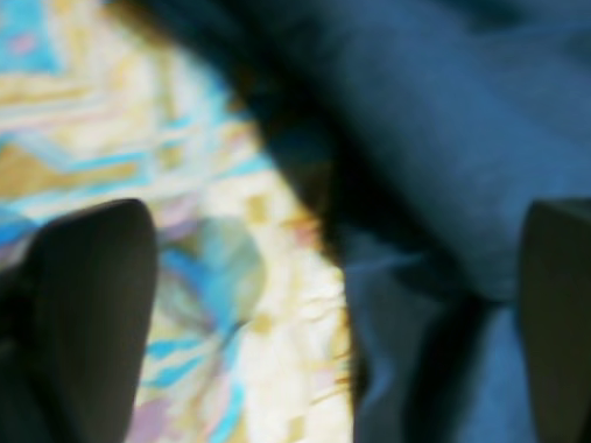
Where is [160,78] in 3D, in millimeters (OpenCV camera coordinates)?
(-33, -35, 167)

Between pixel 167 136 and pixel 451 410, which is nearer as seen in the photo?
pixel 167 136

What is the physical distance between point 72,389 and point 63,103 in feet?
0.299

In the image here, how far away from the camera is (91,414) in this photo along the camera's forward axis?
89mm

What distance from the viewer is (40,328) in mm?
79

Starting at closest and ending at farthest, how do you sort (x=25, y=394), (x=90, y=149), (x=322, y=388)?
(x=25, y=394), (x=90, y=149), (x=322, y=388)

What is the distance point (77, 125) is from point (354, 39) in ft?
0.234

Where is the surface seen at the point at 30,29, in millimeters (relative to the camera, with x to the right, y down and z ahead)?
(-59, -43, 155)

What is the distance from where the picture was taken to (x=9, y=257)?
153 mm

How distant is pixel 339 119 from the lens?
0.179 meters

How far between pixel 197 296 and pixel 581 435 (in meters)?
0.113

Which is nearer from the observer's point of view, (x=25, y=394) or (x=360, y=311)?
(x=25, y=394)

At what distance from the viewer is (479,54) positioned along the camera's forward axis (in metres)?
0.179

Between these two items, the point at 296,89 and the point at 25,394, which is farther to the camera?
the point at 296,89

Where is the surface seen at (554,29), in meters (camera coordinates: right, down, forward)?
(0.077, -0.057, 0.186)

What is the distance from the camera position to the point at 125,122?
0.163 m

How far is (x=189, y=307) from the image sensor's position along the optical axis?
0.561 feet

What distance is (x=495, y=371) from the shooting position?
0.203m

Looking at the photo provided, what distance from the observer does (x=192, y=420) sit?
171mm

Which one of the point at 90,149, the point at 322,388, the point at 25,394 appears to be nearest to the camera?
the point at 25,394

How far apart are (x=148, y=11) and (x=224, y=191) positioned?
48 mm

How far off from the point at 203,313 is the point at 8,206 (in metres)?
0.053

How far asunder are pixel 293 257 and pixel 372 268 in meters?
0.027
